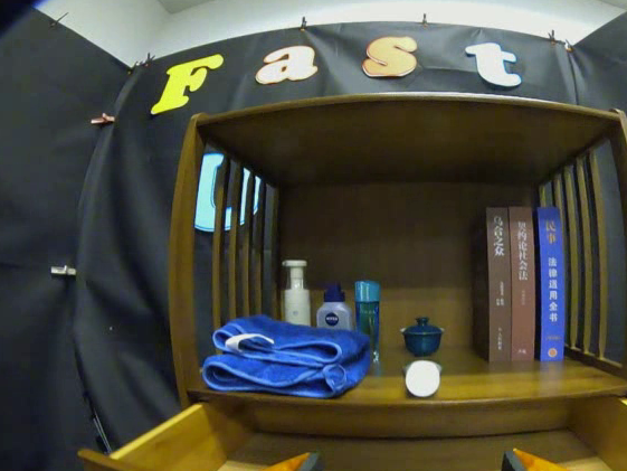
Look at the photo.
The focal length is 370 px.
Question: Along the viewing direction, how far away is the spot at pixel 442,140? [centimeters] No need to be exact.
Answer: roughly 50 centimeters

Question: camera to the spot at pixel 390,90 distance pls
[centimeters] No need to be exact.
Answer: roughly 111 centimeters

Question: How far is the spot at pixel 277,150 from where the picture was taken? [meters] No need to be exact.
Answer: roughly 0.56 meters

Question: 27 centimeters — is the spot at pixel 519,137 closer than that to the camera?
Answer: no

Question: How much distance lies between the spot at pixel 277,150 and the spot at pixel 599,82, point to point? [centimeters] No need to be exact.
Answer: roughly 118 centimeters

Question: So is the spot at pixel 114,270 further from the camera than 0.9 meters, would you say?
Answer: yes

